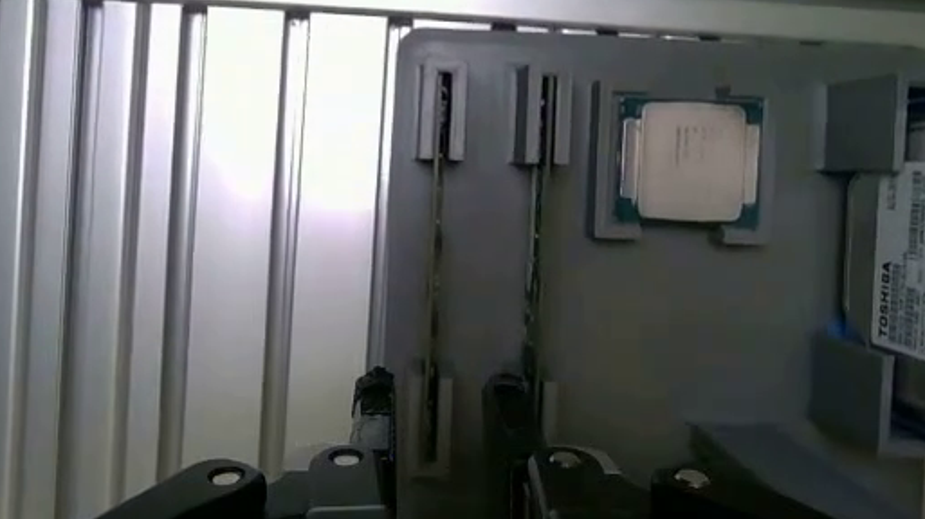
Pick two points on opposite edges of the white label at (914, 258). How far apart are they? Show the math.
True size ≈ 6.1 cm
Edges: (914, 163), (914, 355)
Size in pixels = 355 - 163 = 192 px
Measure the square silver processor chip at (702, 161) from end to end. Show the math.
True size ≈ 4.9 cm
Edges: (620, 158), (757, 163)
Size in pixels = sqrt((757 - 620)^2 + (163 - 158)^2) = 137 px
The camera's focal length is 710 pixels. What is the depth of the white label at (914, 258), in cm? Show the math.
Distance = focal length * true size / size in pixels = 710 * 6.1 / 192 = 22.6 cm
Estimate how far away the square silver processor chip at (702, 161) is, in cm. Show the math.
Distance = focal length * true size / size in pixels = 710 * 4.9 / 137 = 25.4 cm
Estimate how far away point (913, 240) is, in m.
0.223
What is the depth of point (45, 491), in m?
0.272
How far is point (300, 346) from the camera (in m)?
0.271
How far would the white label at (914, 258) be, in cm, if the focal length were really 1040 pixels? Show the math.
Distance = focal length * true size / size in pixels = 1040 * 6.1 / 192 = 33.0 cm
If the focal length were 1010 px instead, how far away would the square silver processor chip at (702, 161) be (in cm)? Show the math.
Distance = focal length * true size / size in pixels = 1010 * 4.9 / 137 = 36.1 cm
